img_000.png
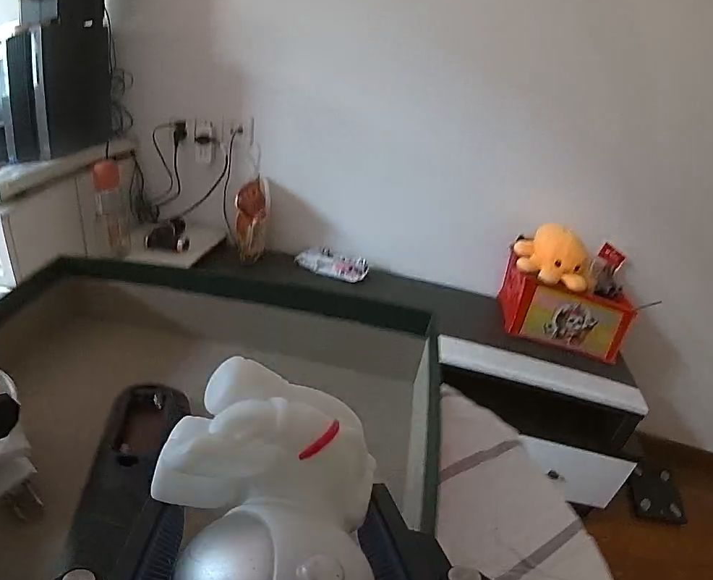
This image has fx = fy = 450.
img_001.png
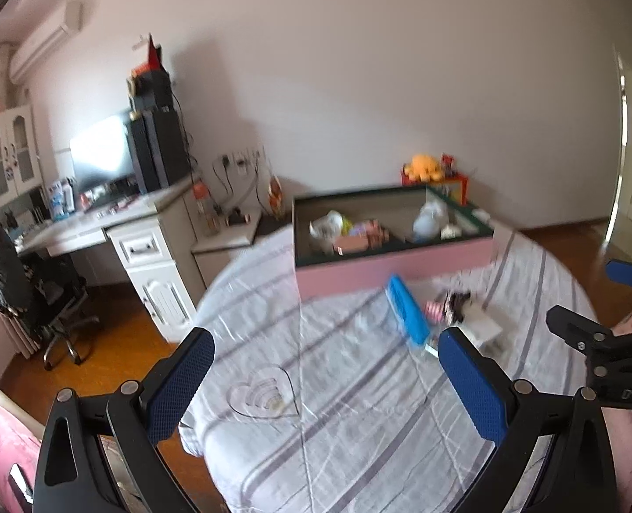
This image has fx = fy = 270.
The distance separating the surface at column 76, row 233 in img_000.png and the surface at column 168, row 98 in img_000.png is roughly 18.2 in.
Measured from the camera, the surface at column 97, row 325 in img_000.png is 11.5 in away.
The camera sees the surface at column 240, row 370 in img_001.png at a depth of 9.6 in.
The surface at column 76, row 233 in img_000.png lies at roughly 38.4 in from the camera.
